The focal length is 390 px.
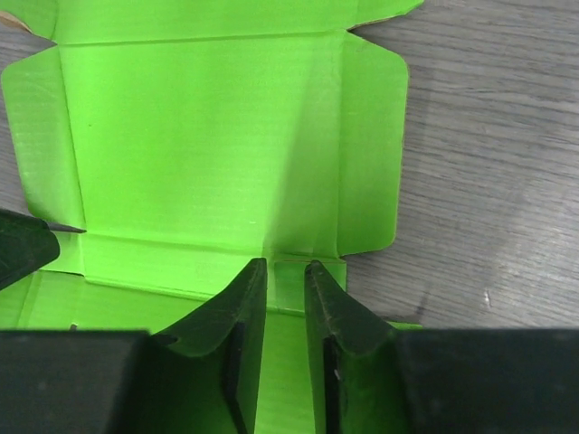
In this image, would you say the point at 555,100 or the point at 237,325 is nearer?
the point at 237,325

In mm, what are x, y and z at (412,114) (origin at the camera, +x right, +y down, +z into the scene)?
(41, -35, 132)

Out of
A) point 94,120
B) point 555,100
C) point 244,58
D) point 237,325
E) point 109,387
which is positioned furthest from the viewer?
point 94,120

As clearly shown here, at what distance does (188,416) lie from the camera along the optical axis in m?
0.05

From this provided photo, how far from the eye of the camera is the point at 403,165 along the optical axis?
136mm

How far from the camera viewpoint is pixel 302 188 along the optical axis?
0.471ft

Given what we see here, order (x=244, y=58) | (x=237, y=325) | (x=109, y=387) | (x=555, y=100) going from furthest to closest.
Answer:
1. (x=244, y=58)
2. (x=555, y=100)
3. (x=237, y=325)
4. (x=109, y=387)

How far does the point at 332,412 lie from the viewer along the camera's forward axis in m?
0.07

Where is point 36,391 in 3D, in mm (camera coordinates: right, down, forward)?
(-20, 14, 31)

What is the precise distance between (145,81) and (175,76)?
0.01 m

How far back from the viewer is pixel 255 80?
14.0cm

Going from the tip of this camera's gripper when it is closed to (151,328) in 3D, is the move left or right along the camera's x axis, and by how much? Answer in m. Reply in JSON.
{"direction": "left", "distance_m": 0.057}

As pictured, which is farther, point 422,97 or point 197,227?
point 197,227

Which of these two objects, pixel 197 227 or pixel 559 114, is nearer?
pixel 559 114

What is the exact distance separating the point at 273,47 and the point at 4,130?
139mm

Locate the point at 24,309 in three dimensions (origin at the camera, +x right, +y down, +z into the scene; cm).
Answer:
(-12.2, 4.3, 17.8)

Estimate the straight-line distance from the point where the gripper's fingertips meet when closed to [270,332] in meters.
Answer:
0.03

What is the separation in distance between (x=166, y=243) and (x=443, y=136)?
115mm

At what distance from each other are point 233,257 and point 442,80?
99 mm

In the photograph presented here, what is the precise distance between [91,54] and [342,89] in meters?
0.10

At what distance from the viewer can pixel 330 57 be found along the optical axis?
0.434 feet

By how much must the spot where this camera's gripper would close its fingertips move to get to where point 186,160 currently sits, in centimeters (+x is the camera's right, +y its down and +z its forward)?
(-3.8, -4.2, 0.5)

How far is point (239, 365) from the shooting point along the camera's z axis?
79mm

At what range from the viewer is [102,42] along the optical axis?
0.15 meters

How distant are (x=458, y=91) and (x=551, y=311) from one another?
0.265ft

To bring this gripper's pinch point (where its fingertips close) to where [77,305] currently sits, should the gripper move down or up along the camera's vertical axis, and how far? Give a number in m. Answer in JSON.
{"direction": "down", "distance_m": 0.020}

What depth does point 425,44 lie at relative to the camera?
12.7 centimetres
